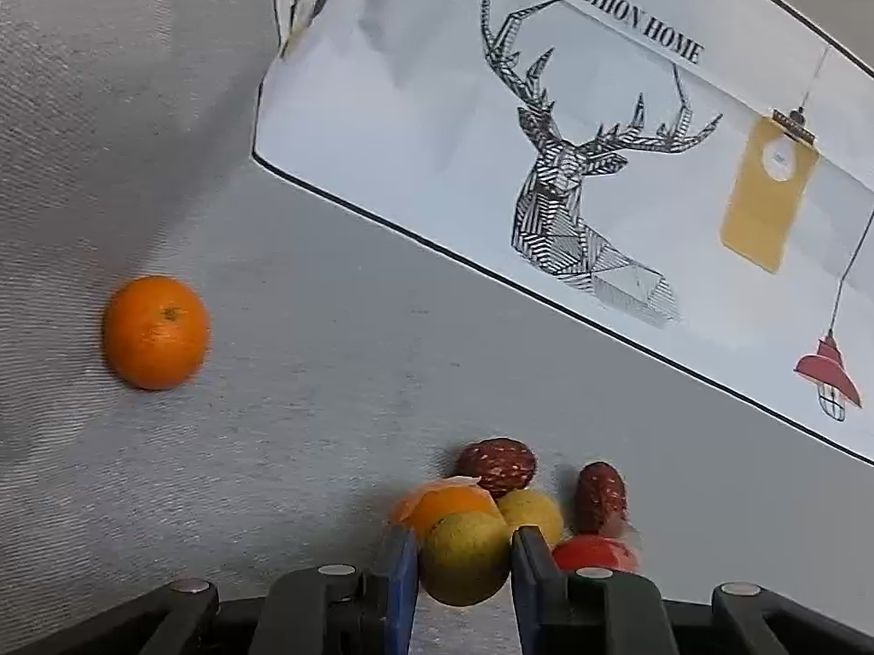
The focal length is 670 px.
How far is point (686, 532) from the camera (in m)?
0.29
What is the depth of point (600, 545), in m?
0.23
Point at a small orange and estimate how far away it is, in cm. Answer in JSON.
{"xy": [153, 327], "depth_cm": 19.8}
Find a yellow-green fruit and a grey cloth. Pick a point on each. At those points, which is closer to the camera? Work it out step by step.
Yellow-green fruit: pixel (465, 551), depth ≈ 14.7 cm
Grey cloth: pixel (23, 29), depth ≈ 10.5 cm
Comparison: 10.5 < 14.7
Closer to the camera: grey cloth
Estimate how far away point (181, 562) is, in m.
0.18
